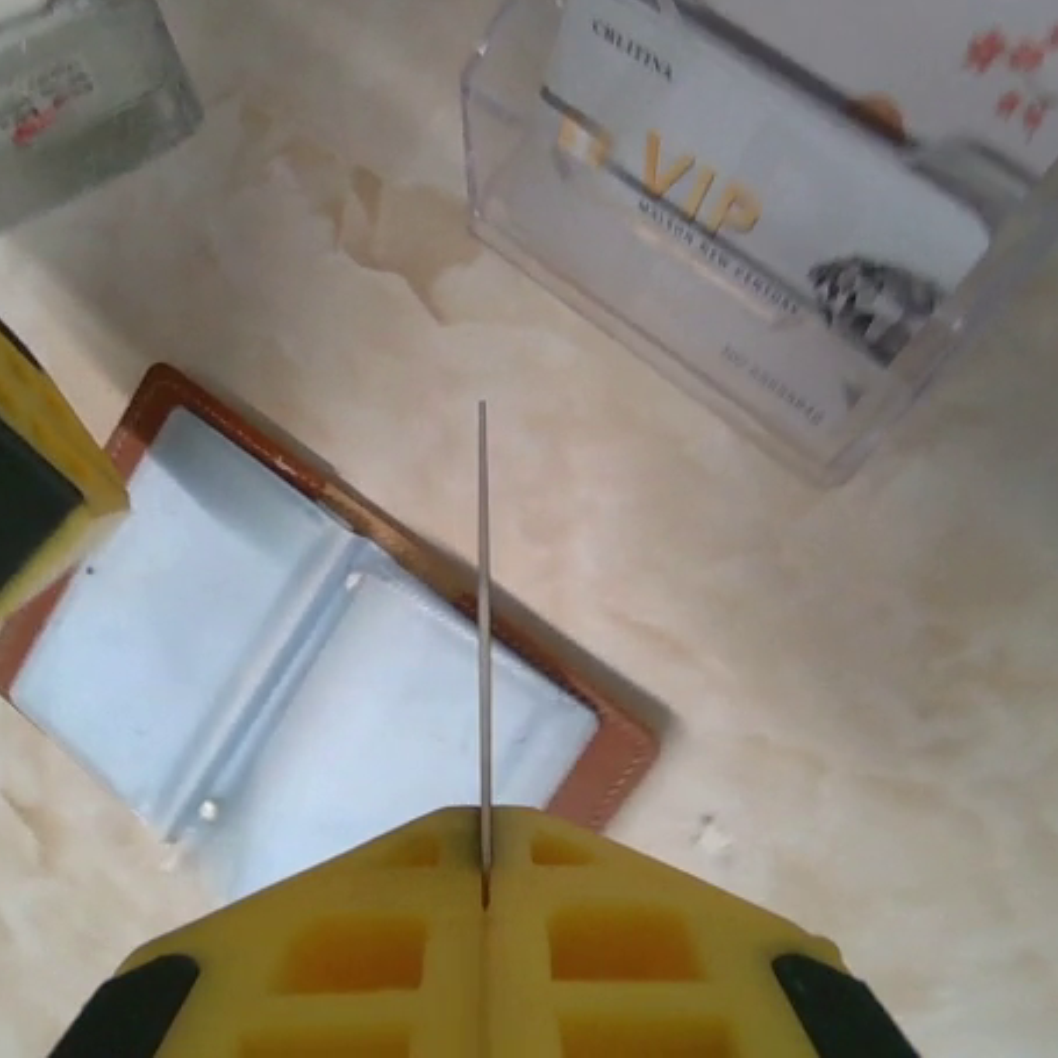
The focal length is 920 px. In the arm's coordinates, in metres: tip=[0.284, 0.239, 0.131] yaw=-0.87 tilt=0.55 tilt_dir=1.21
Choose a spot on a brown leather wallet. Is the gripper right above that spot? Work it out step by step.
Brown leather wallet: at (619, 754)
Going straight down, the gripper lands at: (637, 673)
Error right in the picture ≈ -0.003 m
Error up in the picture ≈ -0.017 m
Picture right, in the arm's axes = (cos(yaw), sin(yaw)) = (cos(-0.87), sin(-0.87)) = (0.645, -0.764)
Picture up, in the arm's axes = (-sin(yaw), cos(yaw)) = (0.764, 0.645)
Move = error right × picture right + error up × picture up = -0.003 × (0.645, -0.764) + (-0.017) × (0.764, 0.645) = (-0.015, -0.009) m
Target = tip + move = (0.284, 0.239) + (-0.015, -0.009) = (0.269, 0.230) m
Distance to move = √((-0.015)² + (-0.009)²) = 0.017 m
Lined up (within 0.02 m)? 0.017 < 0.02, so yes
